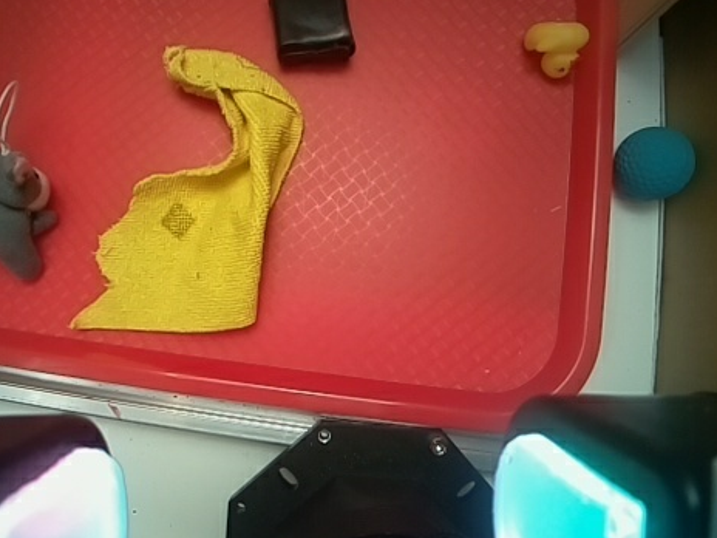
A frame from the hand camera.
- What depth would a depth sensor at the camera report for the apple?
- Not in frame.
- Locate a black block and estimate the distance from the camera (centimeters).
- 309,17, 27 centimeters
